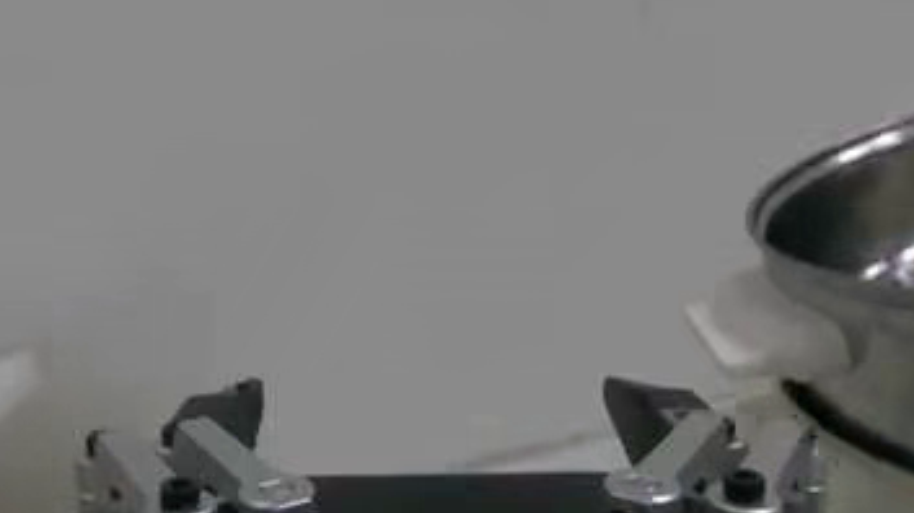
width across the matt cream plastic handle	0.042 metres.
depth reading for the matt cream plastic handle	0.338 metres.
